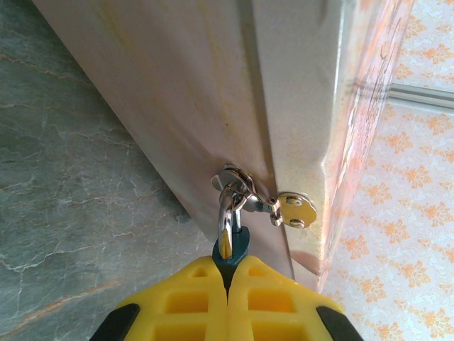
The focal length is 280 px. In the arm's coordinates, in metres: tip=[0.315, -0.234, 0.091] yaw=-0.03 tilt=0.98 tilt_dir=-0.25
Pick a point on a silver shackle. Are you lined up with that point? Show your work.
Silver shackle: pixel (227, 209)
Where the gripper would land if lowered straight down: (90, 190)
Error right in the picture ~ 0.007 m
Error up in the picture ~ 0.021 m (measured parallel to the ground, though from here the point appears below the landing spot)
Picture right, in the arm's axes = (cos(yaw), sin(yaw)) = (cos(-0.03), sin(-0.03)) = (1.000, -0.030)
Picture up, in the arm's axes = (-sin(yaw), cos(yaw)) = (0.030, 1.000)
Move = error right * picture right + error up * picture up = 0.007 * (1.000, -0.030) + 0.021 * (0.030, 1.000) = (0.008, 0.021) m
New position = tip + move = (0.315, -0.234) + (0.008, 0.021) = (0.323, -0.213) m
Length of the move = sqrt(0.008**2 + 0.021**2) = 0.022 m
Lined up (within 0.02 m)? 0.022 >= 0.02, so no
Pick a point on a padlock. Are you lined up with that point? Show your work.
Padlock: pixel (230, 250)
Where the gripper would land if lowered straight down: (90, 190)
Error right in the picture ~ 0.001 m
Error up in the picture ~ 0.012 m (measured parallel to the ground, though from here the point appears below the landing spot)
Picture right, in the arm's axes = (cos(yaw), sin(yaw)) = (cos(-0.03), sin(-0.03)) = (1.000, -0.030)
Picture up, in the arm's axes = (-sin(yaw), cos(yaw)) = (0.030, 1.000)
Move = error right * picture right + error up * picture up = 0.001 * (1.000, -0.030) + 0.012 * (0.030, 1.000) = (0.001, 0.012) m
New position = tip + move = (0.315, -0.234) + (0.001, 0.012) = (0.316, -0.222) m
Length of the move = sqrt(0.001**2 + 0.012**2) = 0.012 m
Lined up (within 0.02 m)? 0.012 < 0.02, so yes
